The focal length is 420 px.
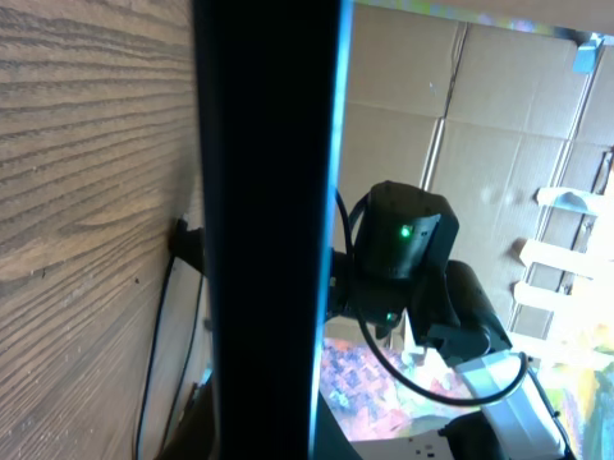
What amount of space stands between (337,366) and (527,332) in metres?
0.515

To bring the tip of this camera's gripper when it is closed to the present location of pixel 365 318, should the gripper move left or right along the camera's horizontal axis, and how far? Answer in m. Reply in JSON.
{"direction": "right", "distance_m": 0.059}

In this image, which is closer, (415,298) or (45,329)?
(45,329)

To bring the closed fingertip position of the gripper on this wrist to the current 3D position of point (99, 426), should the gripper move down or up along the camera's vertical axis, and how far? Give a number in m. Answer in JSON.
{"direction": "down", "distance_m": 0.088}

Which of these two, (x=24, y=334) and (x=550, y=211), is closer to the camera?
(x=24, y=334)

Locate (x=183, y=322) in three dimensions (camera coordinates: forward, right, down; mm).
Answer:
(474, -145, 108)

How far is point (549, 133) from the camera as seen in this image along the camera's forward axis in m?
1.042

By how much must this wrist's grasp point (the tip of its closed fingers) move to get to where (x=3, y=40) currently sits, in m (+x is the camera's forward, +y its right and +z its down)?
(0.018, -0.078, -0.090)

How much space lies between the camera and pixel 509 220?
1087 millimetres

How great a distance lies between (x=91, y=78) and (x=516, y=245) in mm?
1128

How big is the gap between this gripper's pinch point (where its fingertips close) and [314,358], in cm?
4.3

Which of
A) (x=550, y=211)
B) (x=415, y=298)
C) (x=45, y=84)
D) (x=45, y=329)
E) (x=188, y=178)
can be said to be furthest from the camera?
(x=550, y=211)

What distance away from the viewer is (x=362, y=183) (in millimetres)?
1045

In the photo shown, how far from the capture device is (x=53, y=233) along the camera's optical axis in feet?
0.510

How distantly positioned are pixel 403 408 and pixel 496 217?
58.3 cm

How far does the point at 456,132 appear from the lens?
1030 millimetres

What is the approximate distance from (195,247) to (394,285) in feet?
0.564

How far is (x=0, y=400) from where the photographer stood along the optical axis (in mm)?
138

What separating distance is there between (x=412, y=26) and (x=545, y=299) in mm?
771

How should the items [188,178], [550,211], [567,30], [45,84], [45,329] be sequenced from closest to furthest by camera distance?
1. [45,84]
2. [45,329]
3. [188,178]
4. [567,30]
5. [550,211]

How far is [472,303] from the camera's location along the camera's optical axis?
14.05 inches

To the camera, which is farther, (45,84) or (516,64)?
(516,64)

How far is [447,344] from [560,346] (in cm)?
102.1

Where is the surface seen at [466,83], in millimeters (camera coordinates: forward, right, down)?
(1005, 369, -342)

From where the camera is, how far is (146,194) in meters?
0.265

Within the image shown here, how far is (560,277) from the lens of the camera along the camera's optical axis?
3.702 feet

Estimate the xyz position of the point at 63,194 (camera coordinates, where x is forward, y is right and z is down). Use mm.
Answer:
(159, -98, -14)
